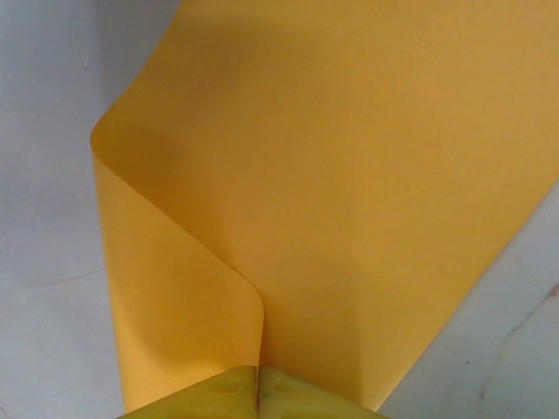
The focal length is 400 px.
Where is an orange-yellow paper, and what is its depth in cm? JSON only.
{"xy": [342, 153], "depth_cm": 8.8}
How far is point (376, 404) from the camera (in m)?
0.085
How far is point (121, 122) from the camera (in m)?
0.117
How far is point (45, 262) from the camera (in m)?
0.132
